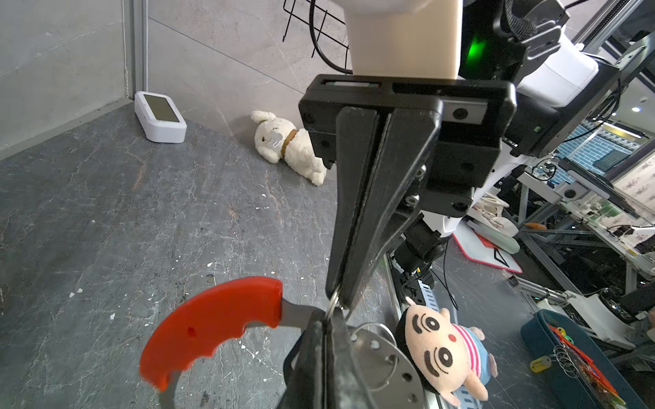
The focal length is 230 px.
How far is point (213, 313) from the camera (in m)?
0.09
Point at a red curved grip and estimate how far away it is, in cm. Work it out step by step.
Location: (212, 318)
Opposite edges: (193, 297), (220, 344)
Span in pixels = sqrt((220 - 193)^2 + (344 - 297)^2) = 54 px
Actual span: about 2.1 cm
Distance = focal length * actual span / span in pixels = 230 * 2.1 / 54 = 8.9 cm
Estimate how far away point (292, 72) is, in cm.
63.3
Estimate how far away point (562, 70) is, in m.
0.26
